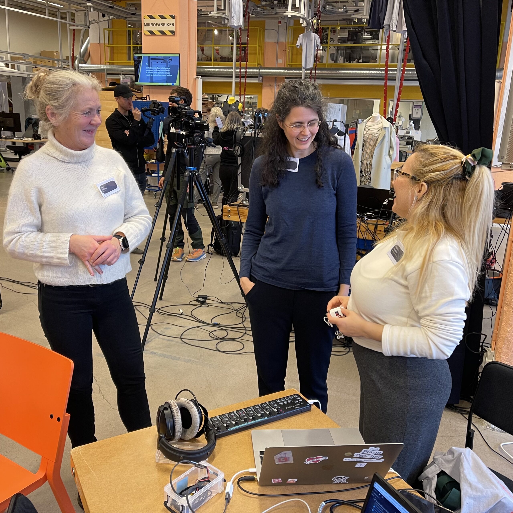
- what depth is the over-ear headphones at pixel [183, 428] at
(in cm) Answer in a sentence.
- The estimated depth of the over-ear headphones at pixel [183, 428] from the camera is 198.0 centimetres.
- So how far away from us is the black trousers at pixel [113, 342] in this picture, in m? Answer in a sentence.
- The black trousers at pixel [113, 342] appears at a camera distance of 2.637 metres.
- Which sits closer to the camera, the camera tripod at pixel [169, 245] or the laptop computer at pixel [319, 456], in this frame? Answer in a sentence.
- Looking at the camera tripod at pixel [169, 245] and the laptop computer at pixel [319, 456], the camera sits closer to the laptop computer.
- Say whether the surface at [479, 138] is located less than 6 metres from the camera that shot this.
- yes
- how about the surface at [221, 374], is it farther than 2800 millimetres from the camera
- yes
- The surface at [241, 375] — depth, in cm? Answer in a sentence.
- From the viewpoint of this photo, the surface at [241, 375] is 393.2 centimetres away.
